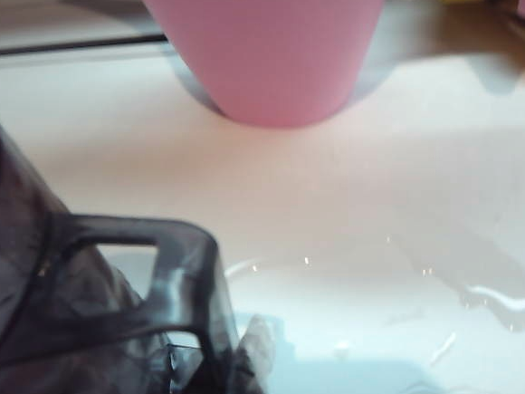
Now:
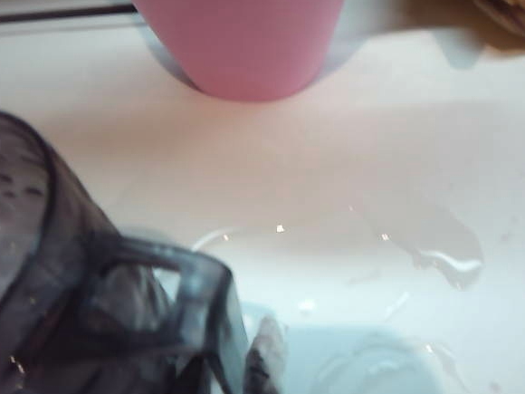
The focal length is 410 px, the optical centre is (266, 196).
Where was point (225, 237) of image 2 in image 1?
[254, 268]
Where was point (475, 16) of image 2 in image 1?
[511, 42]
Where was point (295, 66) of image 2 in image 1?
[325, 91]
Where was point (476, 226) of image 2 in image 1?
out of view
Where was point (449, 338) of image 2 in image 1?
[505, 387]
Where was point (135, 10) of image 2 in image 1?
[164, 38]
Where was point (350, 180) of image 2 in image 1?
[386, 209]
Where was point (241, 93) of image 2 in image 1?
[268, 119]
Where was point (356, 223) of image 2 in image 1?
[393, 255]
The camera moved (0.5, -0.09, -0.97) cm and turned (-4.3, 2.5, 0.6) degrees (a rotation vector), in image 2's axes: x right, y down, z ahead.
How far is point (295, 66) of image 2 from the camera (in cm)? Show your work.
In image 1: (325, 91)
Lens distortion: small
Corrected for the turn = (325, 91) rotated by (4.3, -2.5, -0.6) degrees = (307, 58)
Disparity in x = 307 - 295 = 12 px
Pixels from centre = 307 - 266 = 41 px
Depth = (focal length * move right - pixels from centre * move ahead) / disparity = (410 * 0.5 - 41 * (-0.97)) / 12 = (205 - (-39.77)) / 12 = 244.77 / 12 = 20.4 cm
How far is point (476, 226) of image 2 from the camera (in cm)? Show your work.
In image 1: out of view, so can't triangulate
Depth: about 16.9 cm
